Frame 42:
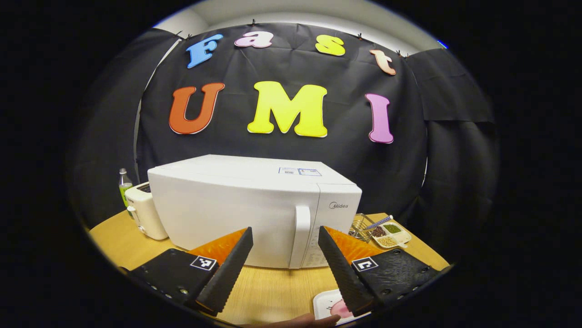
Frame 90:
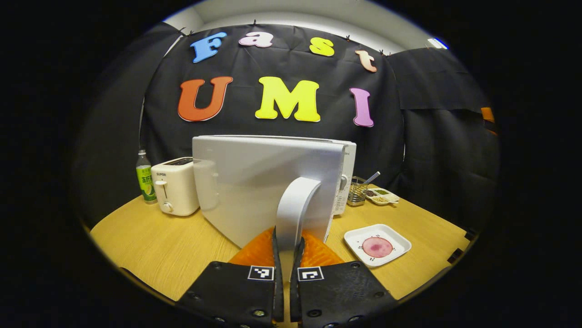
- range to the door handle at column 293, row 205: 108 millimeters
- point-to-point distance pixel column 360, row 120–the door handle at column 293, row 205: 872 millimeters
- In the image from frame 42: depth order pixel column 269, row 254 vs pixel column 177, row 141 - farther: pixel column 177, row 141
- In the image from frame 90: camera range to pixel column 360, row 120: 780 millimeters
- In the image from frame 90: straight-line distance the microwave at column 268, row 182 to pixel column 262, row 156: 31 millimeters
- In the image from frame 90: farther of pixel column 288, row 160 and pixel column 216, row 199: pixel column 216, row 199
